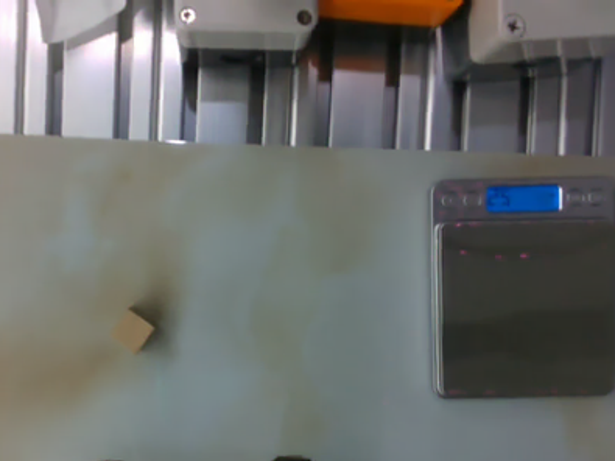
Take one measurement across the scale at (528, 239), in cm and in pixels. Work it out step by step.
True span ≈ 12.3 cm
Opposite edges: (526, 180), (530, 397)
Span in the image = √((530 − 526)² + (397 − 180)²) = 217 px
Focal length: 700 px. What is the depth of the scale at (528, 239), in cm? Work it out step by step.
Depth = focal length × true span ÷ span in the image = 700 × 12.3 ÷ 217 = 39.7 cm
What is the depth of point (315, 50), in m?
0.41
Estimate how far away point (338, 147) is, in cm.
40.9
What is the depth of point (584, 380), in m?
0.40
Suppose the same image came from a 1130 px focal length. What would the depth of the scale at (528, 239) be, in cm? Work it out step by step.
Depth = focal length × true span ÷ span in the image = 1130 × 12.3 ÷ 217 = 64.1 cm
